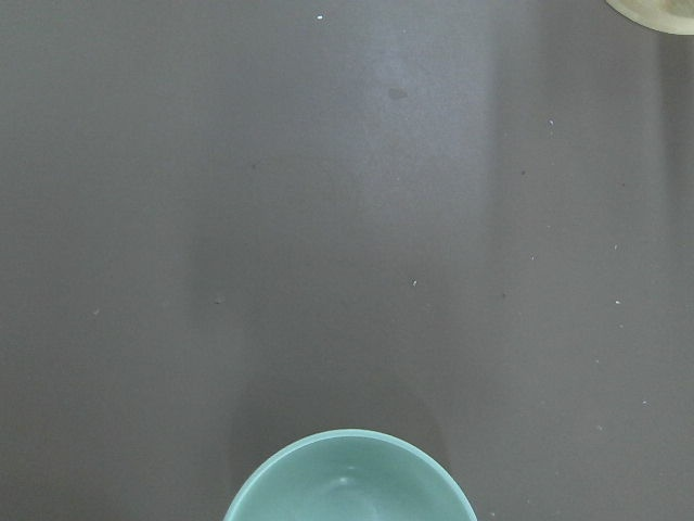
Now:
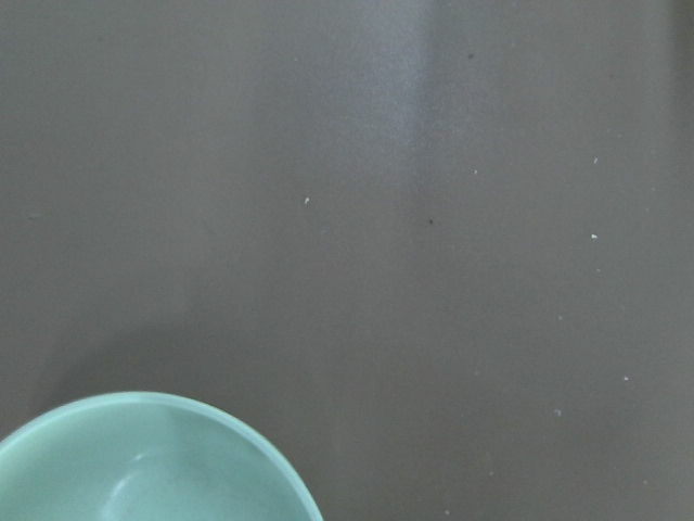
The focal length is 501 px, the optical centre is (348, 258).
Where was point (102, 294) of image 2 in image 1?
[273, 357]
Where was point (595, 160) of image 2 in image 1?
[615, 246]
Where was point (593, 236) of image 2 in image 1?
[617, 301]
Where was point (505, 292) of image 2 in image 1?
[559, 344]
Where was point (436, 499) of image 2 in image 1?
[521, 493]
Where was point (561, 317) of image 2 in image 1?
[598, 360]
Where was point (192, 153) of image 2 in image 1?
[329, 251]
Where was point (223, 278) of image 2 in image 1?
[360, 342]
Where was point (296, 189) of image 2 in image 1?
[406, 275]
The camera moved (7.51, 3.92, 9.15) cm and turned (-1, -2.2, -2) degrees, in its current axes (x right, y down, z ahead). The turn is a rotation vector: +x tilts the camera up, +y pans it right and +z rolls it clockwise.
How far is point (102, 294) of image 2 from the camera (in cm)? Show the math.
In image 1: (273, 357)
Lens distortion: small
Without the rotation = (273, 357) rotated by (1, 2.2, 2) degrees = (290, 345)
Parallax in x = 290 − 102 = 188 px
Pixels from centre = 290 − 348 = -58 px
Depth = (focal length × move right − pixels from centre × move ahead) / parallax = (501 × 7.51 − (-58) × 9.15) / 188 = (3762.51 − (-530.7)) / 188 = 4293.21 / 188 = 22.8 cm
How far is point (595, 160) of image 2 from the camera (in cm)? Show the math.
In image 1: (615, 246)
Lens distortion: small
Without the rotation = (615, 246) rotated by (1, 2.2, 2) degrees = (641, 247)
Parallax in y = 247 − 160 = 87 px
Pixels from centre = 247 − 258 = -11 px
Depth = (focal length × move down − pixels from centre × move ahead) / parallax = (501 × 3.92 − (-11) × 9.15) / 87 = (1963.92 − (-100.65)) / 87 = 2064.57 / 87 = 23.7 cm
